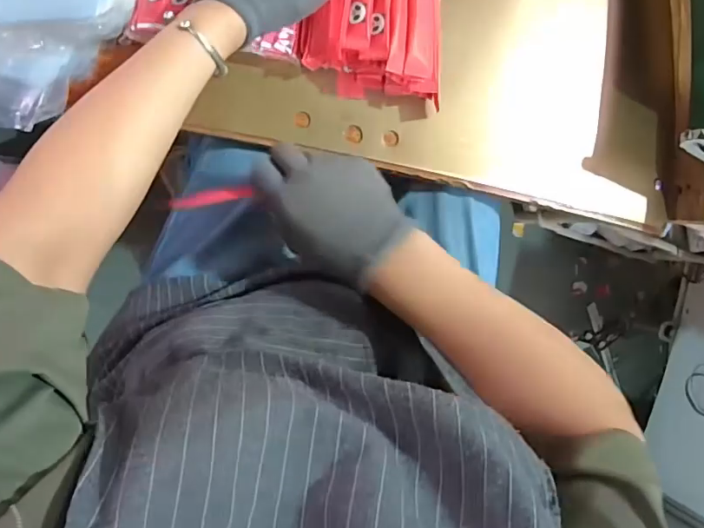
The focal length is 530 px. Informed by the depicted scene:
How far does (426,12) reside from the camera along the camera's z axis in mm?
414

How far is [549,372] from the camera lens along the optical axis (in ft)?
1.090

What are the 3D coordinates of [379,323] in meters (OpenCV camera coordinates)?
(0.020, 0.042, 0.378)

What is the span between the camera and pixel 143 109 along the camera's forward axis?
267 mm

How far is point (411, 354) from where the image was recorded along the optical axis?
1.212ft

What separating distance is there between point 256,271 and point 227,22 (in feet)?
0.686

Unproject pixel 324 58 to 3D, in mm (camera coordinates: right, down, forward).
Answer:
(-20, -170, 418)

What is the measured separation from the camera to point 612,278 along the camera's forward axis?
1.138 metres

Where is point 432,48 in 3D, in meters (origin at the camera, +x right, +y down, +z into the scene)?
(0.073, -0.181, 0.425)

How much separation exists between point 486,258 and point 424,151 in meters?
0.127

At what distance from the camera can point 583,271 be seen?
1.104m

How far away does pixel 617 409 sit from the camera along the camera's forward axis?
0.333m

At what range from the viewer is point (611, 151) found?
0.505m

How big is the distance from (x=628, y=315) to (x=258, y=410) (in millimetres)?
1158

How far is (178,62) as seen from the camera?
288 millimetres
